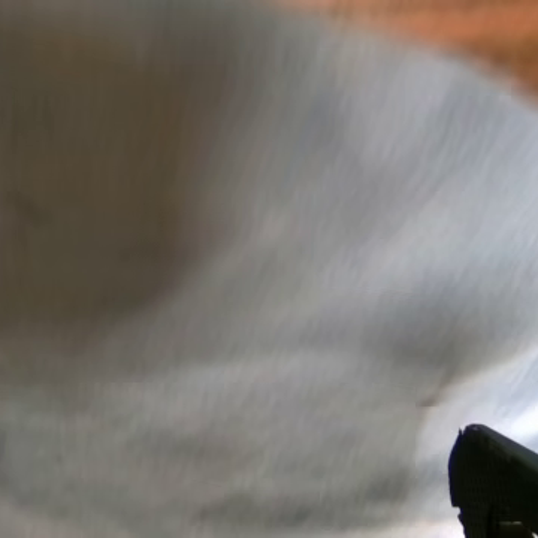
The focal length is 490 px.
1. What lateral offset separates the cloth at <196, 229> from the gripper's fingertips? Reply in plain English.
About 0.4 cm to the left, I think.
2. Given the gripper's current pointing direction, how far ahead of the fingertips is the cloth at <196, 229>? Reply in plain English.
Something like 1.2 cm.
